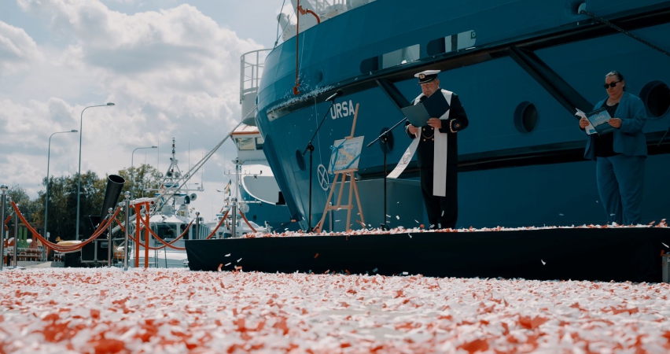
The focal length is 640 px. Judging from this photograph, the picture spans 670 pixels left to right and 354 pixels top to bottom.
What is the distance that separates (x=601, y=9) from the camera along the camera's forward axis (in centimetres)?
685

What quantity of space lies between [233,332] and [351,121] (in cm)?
800

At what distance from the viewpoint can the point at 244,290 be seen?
3.87 meters

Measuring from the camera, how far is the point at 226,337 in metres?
1.88

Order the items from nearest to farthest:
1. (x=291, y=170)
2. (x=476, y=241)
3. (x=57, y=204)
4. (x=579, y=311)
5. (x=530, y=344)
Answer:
(x=530, y=344)
(x=579, y=311)
(x=476, y=241)
(x=291, y=170)
(x=57, y=204)

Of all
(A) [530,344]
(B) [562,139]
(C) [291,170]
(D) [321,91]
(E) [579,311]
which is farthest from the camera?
(C) [291,170]

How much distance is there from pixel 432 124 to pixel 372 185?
2637 mm

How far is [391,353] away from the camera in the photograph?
1.69m

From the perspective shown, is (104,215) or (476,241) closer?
(476,241)

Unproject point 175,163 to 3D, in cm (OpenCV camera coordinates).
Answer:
(-734, -63, 2944)

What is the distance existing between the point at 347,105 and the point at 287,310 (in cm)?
740

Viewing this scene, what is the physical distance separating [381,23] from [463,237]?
5004mm

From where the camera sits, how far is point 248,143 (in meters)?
25.9

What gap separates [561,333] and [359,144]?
6664 millimetres

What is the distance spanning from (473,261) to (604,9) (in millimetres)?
3529

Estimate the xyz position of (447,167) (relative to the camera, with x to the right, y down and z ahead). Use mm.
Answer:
(1047, -91, 5926)

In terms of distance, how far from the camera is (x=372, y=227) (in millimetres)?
8500

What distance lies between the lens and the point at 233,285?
4480 millimetres

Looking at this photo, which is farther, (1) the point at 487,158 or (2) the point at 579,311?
(1) the point at 487,158

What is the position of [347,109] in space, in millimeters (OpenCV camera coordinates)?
(200, -1037, 9852)

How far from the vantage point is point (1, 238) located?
8.32m

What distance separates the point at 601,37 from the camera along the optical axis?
7.02m

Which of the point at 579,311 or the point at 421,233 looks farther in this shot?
the point at 421,233
